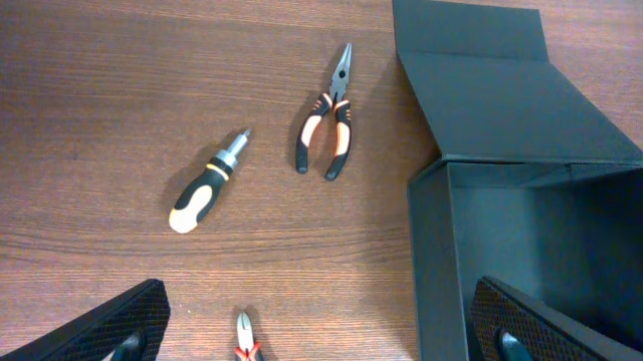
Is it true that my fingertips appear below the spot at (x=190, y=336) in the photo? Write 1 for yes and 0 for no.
0.
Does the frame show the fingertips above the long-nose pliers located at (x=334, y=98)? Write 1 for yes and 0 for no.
0.
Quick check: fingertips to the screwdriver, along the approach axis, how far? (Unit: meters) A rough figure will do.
0.18 m.
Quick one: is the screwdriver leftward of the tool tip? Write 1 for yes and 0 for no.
1
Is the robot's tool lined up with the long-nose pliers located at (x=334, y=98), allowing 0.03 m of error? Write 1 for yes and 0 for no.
1
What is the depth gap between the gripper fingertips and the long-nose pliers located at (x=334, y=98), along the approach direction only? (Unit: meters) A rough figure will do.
0.28 m.
